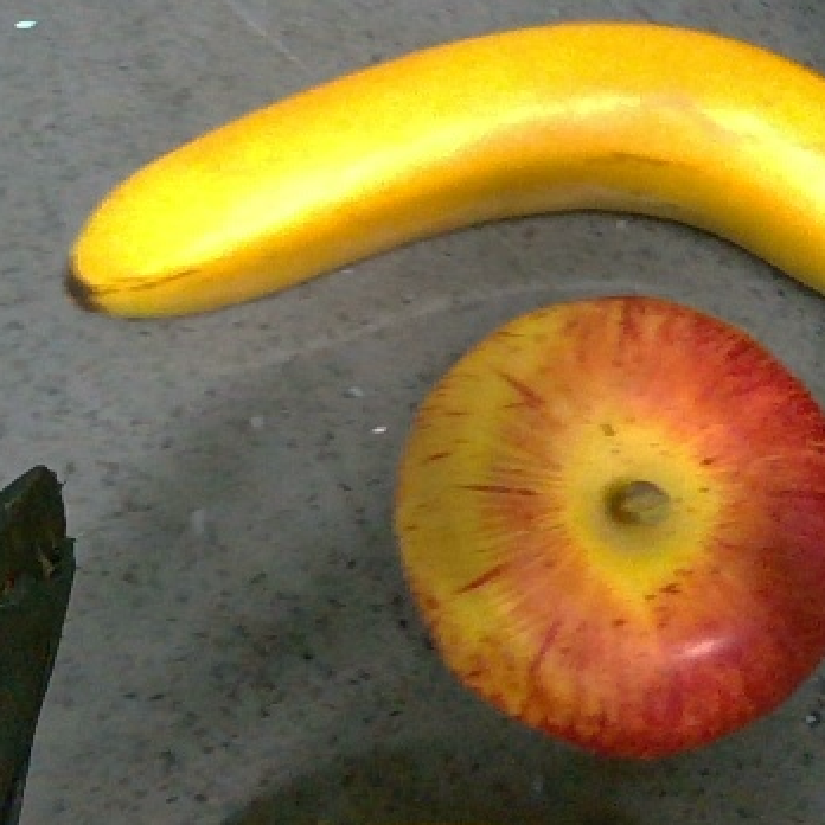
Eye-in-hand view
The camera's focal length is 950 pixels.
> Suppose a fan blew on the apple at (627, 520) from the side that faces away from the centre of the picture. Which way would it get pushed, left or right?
Left.
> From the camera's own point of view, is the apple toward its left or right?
Right.
